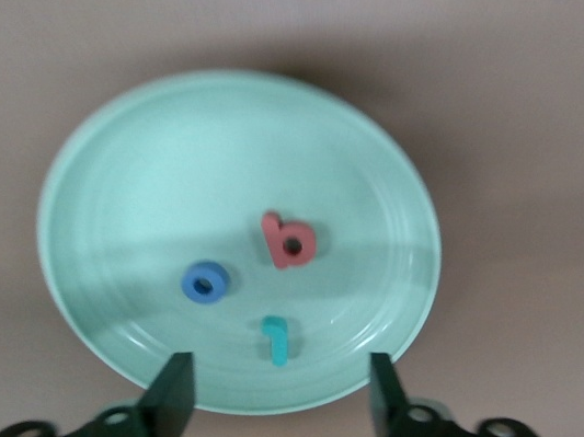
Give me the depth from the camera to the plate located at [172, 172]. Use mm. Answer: Approximately 210mm.
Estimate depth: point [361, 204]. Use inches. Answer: Approximately 8.4in.
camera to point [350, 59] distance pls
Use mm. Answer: Approximately 192mm.
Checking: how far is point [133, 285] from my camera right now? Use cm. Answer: Approximately 23.8cm.
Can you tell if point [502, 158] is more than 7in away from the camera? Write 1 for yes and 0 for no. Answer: 1
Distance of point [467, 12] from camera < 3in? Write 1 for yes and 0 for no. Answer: 0
